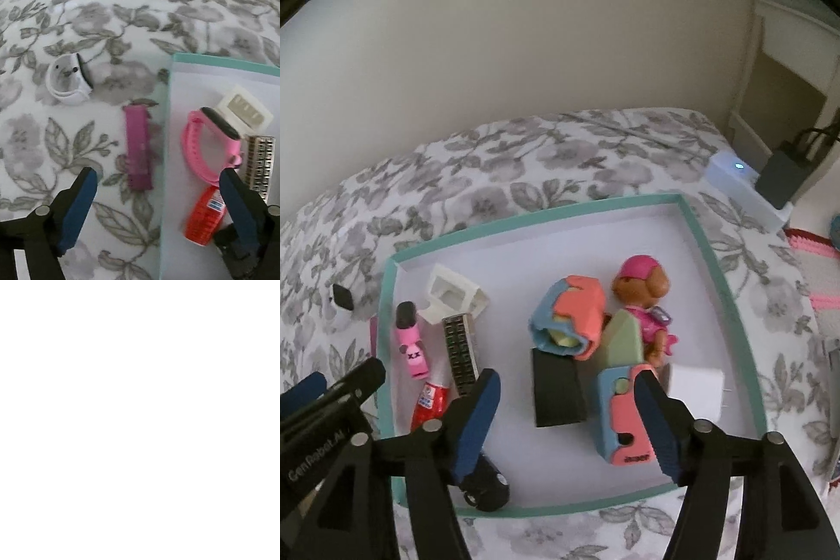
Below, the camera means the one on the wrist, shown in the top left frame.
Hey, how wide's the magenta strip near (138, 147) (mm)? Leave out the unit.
20

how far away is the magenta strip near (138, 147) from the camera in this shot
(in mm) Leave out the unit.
181

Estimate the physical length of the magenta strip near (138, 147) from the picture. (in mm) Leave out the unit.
82

